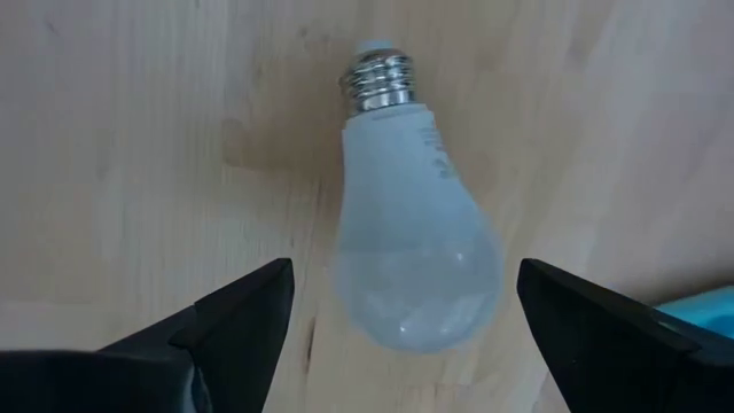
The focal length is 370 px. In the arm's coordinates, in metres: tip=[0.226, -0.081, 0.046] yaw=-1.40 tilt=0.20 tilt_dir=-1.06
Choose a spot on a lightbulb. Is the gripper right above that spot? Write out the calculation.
Lightbulb: at (413, 231)
Where the gripper would land: (406, 271)
Offset right in the picture ≈ 0.002 m
Offset up in the picture ≈ 0.012 m
Picture right, in the arm's axes = (cos(yaw), sin(yaw)) = (cos(-1.40), sin(-1.40)) = (0.170, -0.985)
Picture up, in the arm's axes = (-sin(yaw), cos(yaw)) = (0.985, 0.170)
Move = offset right × picture right + offset up × picture up = 0.002 × (0.170, -0.985) + 0.012 × (0.985, 0.170) = (0.012, 0.000) m
Target = tip + move = (0.226, -0.081) + (0.012, 0.000) = (0.238, -0.081) m
Distance to move = √(0.012² + 0.000²) = 0.012 m
Lined up (within 0.02 m)? 0.012 < 0.02, so yes
